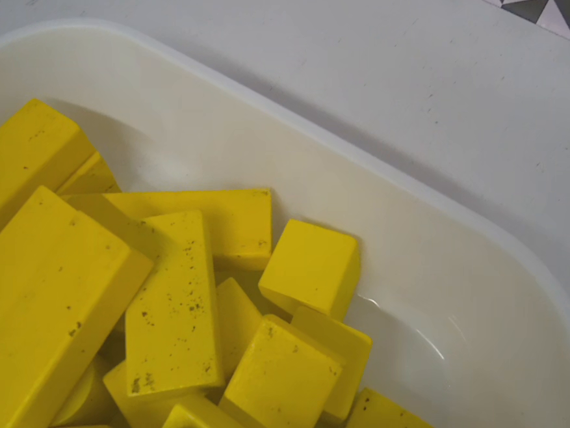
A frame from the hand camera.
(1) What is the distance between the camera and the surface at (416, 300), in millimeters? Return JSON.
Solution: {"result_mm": 178}
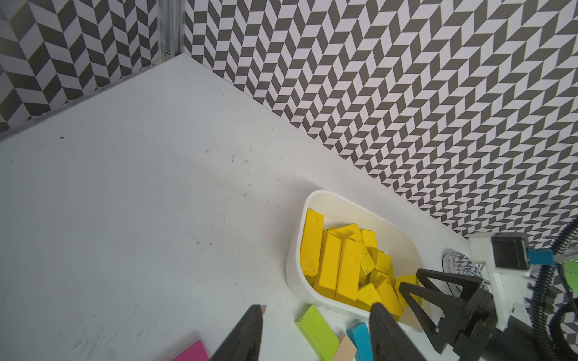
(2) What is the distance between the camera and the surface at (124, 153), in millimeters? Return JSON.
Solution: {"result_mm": 275}
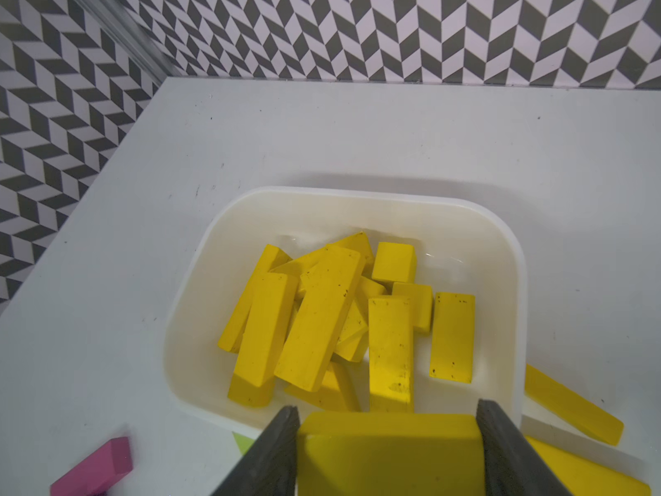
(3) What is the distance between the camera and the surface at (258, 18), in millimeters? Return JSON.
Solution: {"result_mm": 365}
